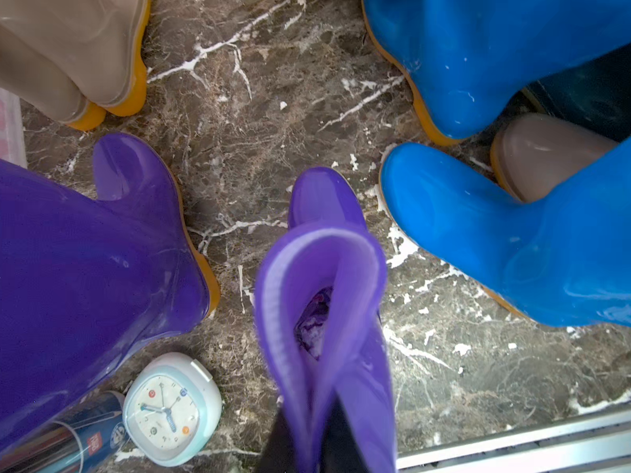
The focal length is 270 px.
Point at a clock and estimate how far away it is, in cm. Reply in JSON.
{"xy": [172, 406], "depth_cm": 29.6}
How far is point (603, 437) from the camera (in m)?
0.28
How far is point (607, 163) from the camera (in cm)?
13.6
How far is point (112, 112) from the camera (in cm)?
34.9
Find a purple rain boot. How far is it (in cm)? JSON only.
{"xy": [71, 277], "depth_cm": 16.1}
